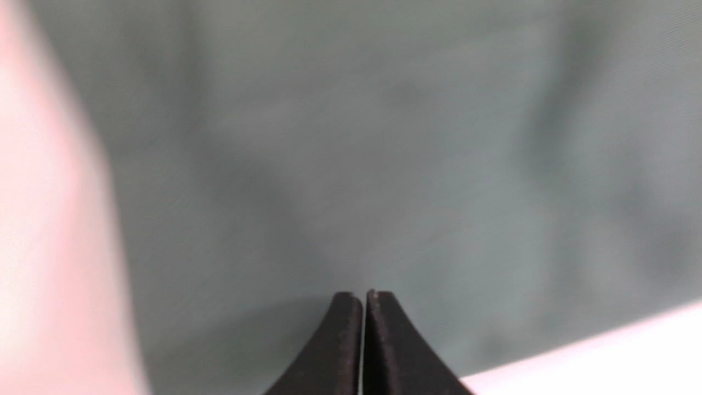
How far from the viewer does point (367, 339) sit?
0.346 feet

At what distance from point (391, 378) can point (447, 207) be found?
7.9cm

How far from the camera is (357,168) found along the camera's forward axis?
0.149 metres

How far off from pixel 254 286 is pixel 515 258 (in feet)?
0.260

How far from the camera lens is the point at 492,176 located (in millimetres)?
149

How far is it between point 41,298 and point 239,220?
0.206ft

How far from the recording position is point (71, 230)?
0.147 m

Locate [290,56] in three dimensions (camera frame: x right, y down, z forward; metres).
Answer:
(-0.019, -0.044, 0.148)

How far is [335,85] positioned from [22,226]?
10.2cm

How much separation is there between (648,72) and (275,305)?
5.19 inches

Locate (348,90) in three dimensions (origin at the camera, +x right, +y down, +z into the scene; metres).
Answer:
(-0.002, -0.034, 0.149)

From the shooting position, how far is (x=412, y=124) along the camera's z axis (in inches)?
5.87

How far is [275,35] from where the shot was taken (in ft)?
0.486

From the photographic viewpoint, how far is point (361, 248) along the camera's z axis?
0.149 meters

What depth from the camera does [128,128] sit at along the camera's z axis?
147 mm

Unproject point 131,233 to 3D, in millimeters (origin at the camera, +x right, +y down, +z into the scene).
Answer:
(-66, 9, 148)

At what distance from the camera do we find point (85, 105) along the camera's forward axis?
5.79 inches

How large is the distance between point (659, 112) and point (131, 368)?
0.175 m
